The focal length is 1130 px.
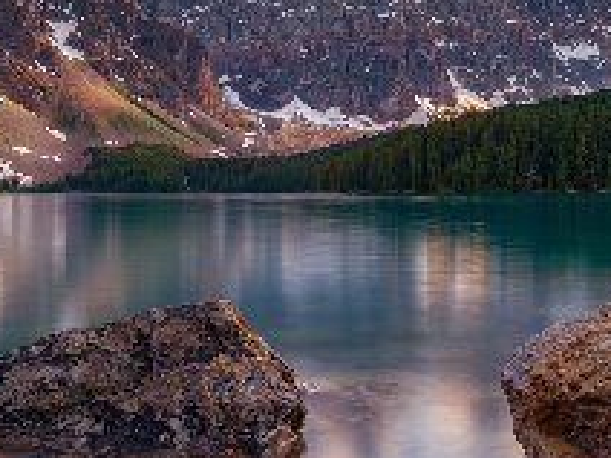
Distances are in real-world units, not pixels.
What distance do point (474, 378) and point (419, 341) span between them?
5.80m

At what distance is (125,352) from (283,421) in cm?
291

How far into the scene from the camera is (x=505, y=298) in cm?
4170

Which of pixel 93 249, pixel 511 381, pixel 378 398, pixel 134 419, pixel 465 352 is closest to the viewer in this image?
pixel 511 381

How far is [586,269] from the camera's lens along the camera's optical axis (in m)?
53.4

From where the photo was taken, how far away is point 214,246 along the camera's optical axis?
7078 cm

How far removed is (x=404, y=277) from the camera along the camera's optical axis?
50355 millimetres

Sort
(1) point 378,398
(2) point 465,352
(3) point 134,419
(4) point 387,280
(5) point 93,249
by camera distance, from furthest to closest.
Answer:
(5) point 93,249, (4) point 387,280, (2) point 465,352, (1) point 378,398, (3) point 134,419

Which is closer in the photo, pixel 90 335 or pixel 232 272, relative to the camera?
pixel 90 335

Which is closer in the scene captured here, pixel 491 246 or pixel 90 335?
pixel 90 335

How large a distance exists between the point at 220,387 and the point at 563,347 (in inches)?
283

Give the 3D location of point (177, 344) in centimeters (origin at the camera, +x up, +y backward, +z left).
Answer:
(-190, -1857, 212)

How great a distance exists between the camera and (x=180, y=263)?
186ft

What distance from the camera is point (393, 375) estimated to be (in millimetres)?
24569

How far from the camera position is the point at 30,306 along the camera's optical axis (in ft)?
123

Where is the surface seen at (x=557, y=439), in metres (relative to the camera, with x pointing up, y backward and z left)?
(-2.12, -11.66, -2.53)

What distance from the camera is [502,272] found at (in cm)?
5222

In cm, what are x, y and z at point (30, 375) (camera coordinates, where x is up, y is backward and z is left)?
(-239, -1811, 447)

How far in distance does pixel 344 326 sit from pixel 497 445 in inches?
605

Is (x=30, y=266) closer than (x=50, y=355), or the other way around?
(x=50, y=355)

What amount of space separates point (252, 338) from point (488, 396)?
5.65m

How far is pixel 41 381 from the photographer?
17908 millimetres

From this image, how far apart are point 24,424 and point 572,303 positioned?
2629 cm
